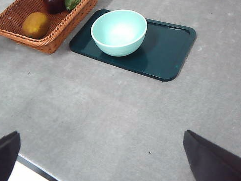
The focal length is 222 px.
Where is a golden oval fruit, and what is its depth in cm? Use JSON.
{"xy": [35, 25], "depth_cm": 52.6}
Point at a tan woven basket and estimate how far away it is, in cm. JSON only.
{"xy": [16, 15], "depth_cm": 59.1}
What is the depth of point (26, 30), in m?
0.532
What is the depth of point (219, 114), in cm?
38.8
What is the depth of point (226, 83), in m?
0.421
